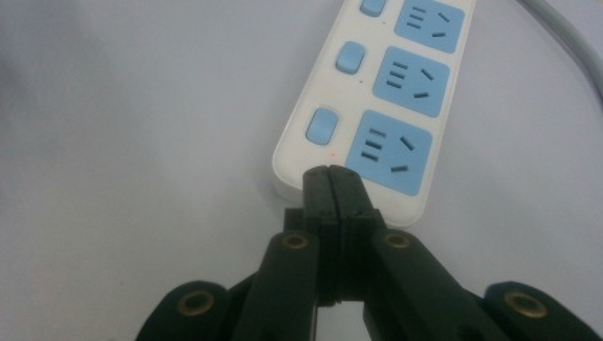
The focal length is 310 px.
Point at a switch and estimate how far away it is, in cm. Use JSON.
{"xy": [322, 127], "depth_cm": 14.4}
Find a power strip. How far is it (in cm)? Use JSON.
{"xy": [370, 100], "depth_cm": 15.1}
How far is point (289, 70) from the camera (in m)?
0.190
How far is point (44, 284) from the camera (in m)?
0.140
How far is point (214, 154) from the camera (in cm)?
16.7
